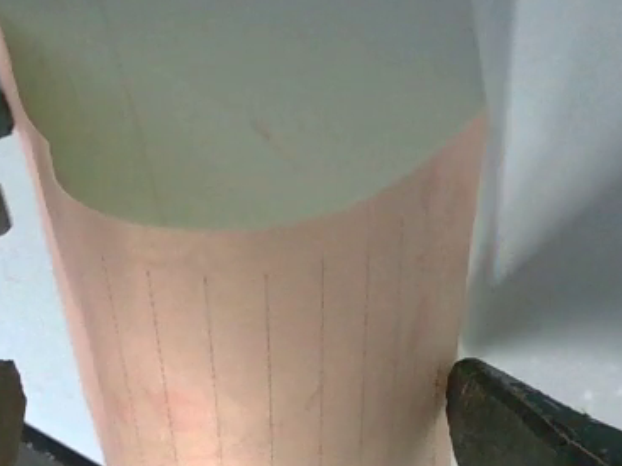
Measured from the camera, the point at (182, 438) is 0.14 m away.
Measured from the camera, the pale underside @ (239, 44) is 0.15 m away.
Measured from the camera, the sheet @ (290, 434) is 0.14 m away.
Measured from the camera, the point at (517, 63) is 0.12 m away.
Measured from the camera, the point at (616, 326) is 0.13 m away.
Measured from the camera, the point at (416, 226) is 0.13 m away.
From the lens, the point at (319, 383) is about 0.14 m away.
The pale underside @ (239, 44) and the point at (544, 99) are 0.06 m apart.
